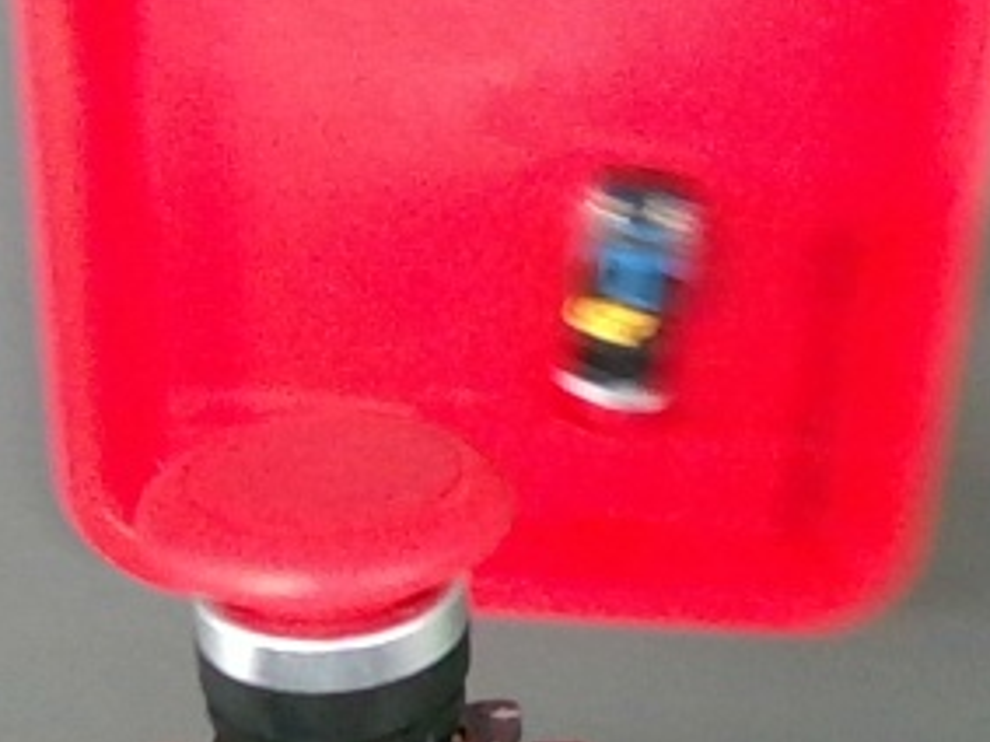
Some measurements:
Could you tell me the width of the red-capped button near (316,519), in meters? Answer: Approximately 0.037 m.
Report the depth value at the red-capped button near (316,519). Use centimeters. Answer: Approximately 13.7 cm.
